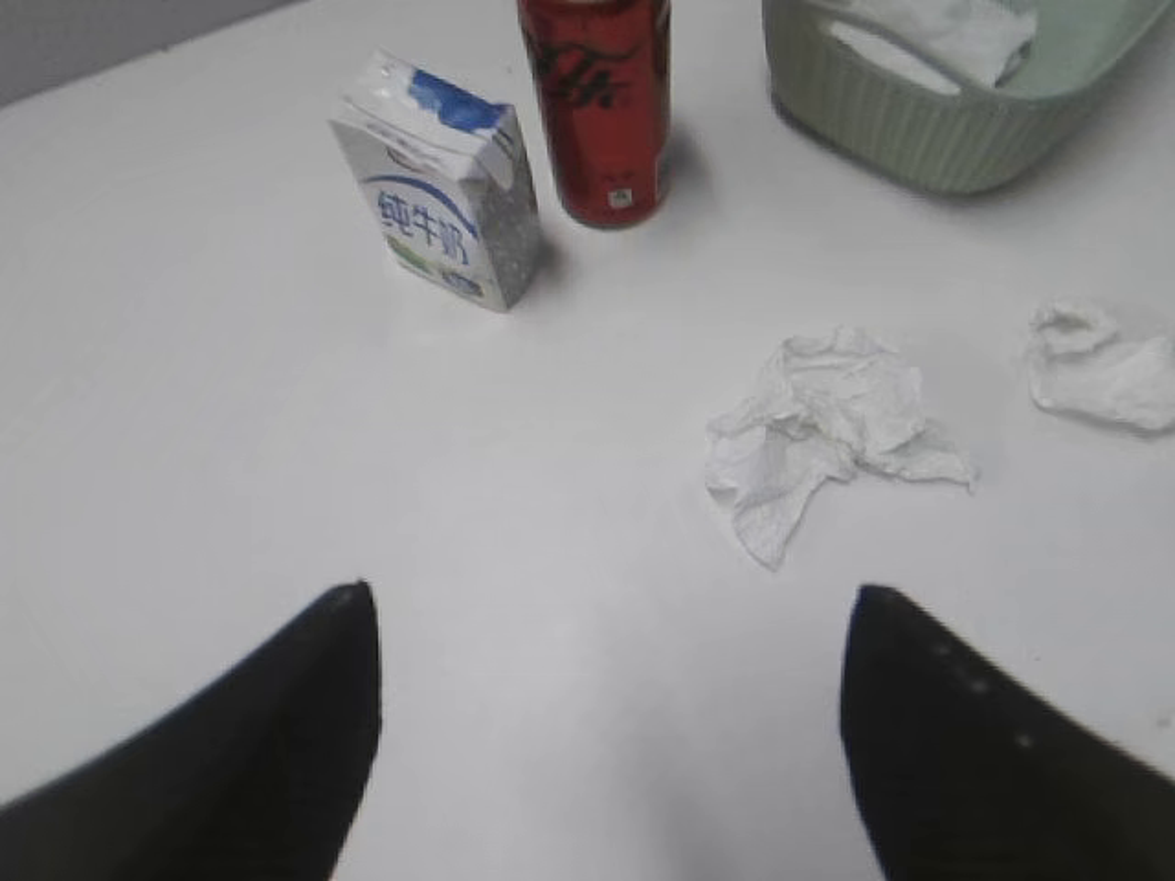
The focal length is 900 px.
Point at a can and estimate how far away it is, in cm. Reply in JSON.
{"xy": [597, 54], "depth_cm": 32.4}
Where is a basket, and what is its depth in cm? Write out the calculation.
Pixel: (964, 142)
Edges: (775, 97), (1100, 97)
Apparent size = 1100 - 775 = 325 px
Physical size: about 13.8 cm
Distance = focal length * physical size / apparent size = 900 * 13.8 / 325 = 38.2 cm
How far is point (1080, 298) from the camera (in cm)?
39.9
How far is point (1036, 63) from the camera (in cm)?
44.4
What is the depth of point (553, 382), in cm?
40.3
